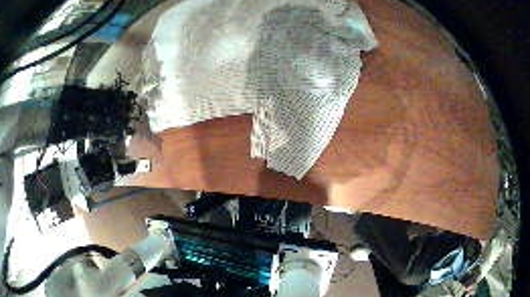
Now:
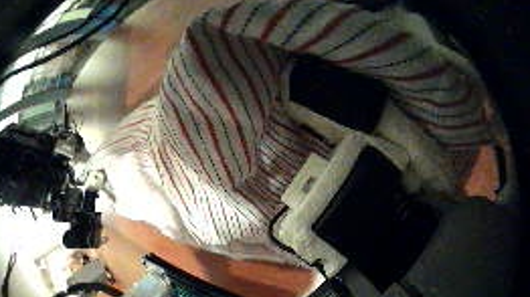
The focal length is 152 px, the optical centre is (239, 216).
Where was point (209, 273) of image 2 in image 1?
[213, 178]
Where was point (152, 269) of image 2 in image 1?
[156, 227]
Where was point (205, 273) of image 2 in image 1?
[209, 181]
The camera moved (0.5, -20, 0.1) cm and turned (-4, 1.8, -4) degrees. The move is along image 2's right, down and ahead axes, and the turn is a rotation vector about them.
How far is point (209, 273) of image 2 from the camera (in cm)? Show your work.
Match in image 1: (213, 178)
Lens distortion: small
Corrected for the turn = (213, 178) rotated by (4, -1.8, 4) degrees = (211, 164)
Parallax in y = 164 - 273 = -109 px
Pixels from centre = 164 - 216 = -52 px
Depth = (focal length * move down - pixels from centre * move ahead) / parallax = (152 * (-20) - (-52) * 0.1) / (-109) = (-3040 - (-5.2)) / (-109) = -3034.8 / (-109) = 27.8 cm
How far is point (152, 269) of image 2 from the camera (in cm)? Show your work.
Match in image 1: (156, 227)
Lens distortion: too large to triangulate
Depth by eye ~ 47.9 cm
